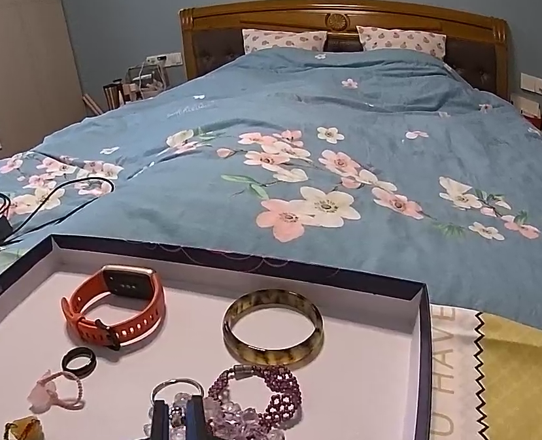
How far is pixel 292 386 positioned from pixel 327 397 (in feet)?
0.067

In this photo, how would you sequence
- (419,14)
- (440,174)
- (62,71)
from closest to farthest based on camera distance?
(440,174)
(419,14)
(62,71)

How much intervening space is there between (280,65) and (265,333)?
175.4 cm

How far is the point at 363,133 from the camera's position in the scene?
931mm

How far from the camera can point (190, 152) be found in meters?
0.709

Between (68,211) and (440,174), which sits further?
(440,174)

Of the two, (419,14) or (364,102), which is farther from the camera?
(419,14)

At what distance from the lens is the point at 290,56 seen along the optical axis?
1.840m

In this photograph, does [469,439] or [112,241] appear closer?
[469,439]

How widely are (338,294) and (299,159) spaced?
45.8 centimetres

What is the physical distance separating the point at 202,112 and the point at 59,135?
1.703 ft

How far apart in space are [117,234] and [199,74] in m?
2.007

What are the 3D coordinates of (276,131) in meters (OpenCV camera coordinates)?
(0.018, -0.182, 0.819)

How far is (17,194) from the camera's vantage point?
76.6 cm

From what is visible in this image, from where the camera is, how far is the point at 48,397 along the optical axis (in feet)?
0.612

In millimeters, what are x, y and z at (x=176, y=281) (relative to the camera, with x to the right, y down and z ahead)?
(-70, 45, 288)

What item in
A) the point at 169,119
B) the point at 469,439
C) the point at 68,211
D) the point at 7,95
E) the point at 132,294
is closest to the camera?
the point at 469,439

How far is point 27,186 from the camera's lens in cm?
84.6

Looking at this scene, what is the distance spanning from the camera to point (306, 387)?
0.674 ft

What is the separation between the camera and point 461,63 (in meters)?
1.769

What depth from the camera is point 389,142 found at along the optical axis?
91.8 centimetres

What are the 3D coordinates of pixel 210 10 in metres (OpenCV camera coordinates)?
(-0.271, -1.259, 2.147)

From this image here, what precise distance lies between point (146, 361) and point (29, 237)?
49.6 cm
